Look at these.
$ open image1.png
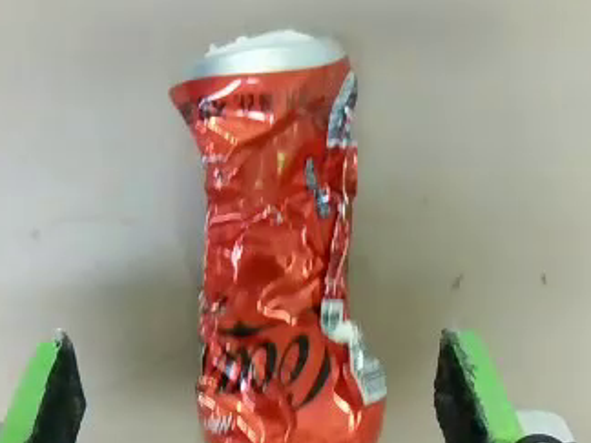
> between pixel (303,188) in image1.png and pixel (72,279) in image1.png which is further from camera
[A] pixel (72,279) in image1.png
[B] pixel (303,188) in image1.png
A
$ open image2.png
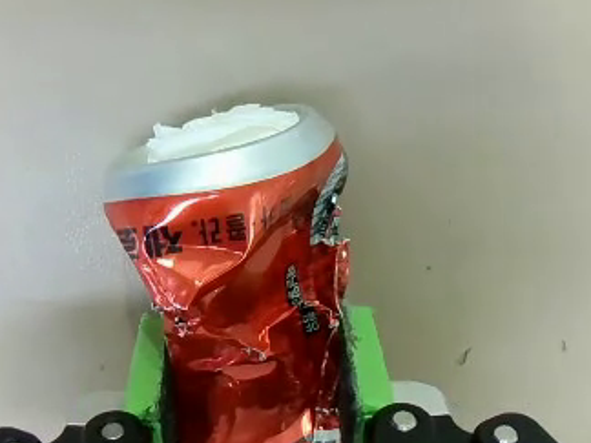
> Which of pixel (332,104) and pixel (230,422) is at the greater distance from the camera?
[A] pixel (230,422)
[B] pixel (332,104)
B
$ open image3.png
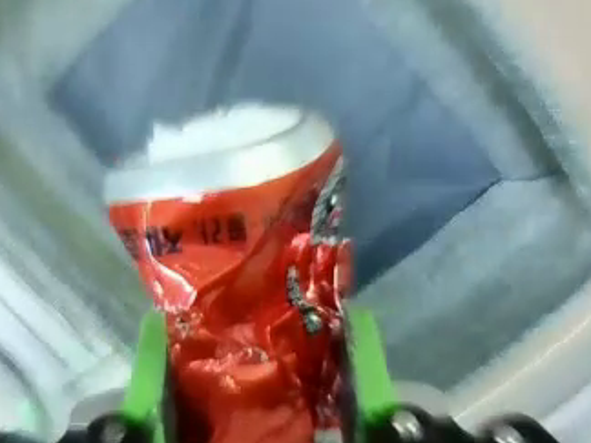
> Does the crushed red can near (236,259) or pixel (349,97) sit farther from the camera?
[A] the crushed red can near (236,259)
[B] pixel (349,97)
B
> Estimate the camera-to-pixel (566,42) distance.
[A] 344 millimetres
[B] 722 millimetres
A
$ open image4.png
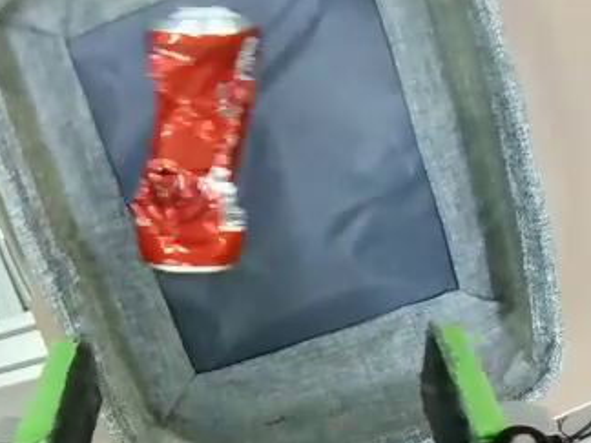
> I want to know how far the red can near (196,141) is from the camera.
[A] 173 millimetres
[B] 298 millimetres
B
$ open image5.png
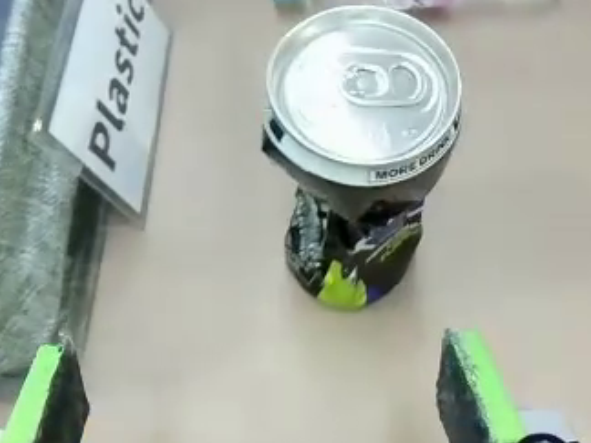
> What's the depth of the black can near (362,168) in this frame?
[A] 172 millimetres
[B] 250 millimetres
A
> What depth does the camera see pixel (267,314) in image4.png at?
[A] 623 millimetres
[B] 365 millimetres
B
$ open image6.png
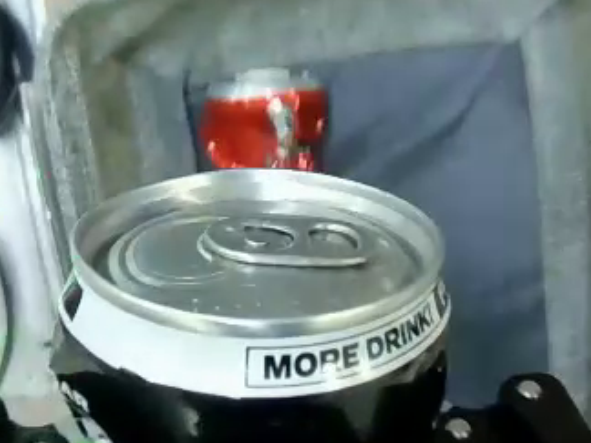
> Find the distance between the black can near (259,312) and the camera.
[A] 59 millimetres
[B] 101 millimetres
B
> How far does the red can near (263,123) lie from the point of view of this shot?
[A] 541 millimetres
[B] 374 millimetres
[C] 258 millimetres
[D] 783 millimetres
C
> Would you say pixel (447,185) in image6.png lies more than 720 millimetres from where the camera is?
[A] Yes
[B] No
B
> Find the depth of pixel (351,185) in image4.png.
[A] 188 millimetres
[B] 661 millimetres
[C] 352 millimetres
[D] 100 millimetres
C
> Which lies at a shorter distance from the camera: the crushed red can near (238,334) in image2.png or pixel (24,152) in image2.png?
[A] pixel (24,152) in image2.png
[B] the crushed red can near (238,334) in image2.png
B
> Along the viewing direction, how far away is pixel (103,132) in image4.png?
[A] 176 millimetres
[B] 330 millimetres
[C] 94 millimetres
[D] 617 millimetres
B
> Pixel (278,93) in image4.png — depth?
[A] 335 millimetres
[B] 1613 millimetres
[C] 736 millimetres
A
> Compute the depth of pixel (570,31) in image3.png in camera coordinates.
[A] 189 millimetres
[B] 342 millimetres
B
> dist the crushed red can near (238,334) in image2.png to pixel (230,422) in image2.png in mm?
20 millimetres
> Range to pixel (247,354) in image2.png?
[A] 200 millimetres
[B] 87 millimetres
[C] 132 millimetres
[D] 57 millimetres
C
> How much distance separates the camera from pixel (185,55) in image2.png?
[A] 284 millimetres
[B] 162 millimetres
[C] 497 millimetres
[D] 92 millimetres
B
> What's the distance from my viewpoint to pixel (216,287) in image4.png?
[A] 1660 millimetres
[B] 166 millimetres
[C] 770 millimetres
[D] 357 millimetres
D
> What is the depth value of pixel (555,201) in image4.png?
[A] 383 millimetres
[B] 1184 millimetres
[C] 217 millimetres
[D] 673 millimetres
A
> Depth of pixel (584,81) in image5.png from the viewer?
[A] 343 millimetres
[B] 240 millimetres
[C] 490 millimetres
A
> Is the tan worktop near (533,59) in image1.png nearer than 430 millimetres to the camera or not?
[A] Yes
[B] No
A
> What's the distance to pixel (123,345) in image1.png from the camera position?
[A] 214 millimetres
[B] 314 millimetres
A
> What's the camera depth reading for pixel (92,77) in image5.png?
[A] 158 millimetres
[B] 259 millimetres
B
